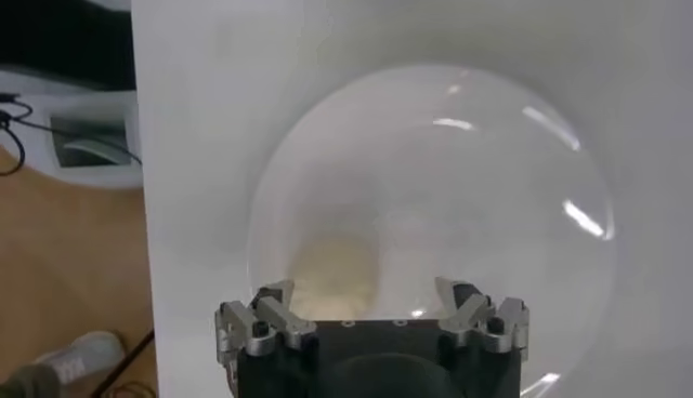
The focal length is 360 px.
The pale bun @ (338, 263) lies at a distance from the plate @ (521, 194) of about 17.3 cm.
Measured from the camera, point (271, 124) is 31.8 cm away.
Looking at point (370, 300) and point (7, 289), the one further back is point (7, 289).
